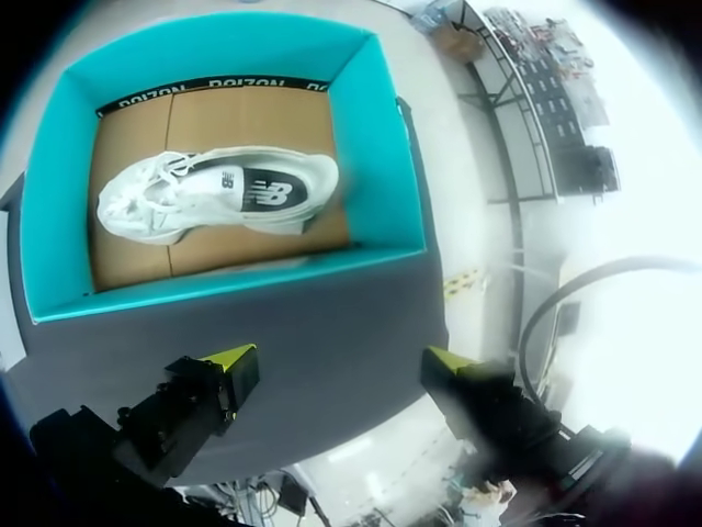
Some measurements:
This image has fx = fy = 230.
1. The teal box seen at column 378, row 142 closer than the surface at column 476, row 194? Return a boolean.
true
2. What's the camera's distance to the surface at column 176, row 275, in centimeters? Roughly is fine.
24cm
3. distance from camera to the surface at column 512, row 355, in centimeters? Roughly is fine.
225cm
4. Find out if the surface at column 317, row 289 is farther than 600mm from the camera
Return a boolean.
false
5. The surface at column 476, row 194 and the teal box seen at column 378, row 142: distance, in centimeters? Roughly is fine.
194cm
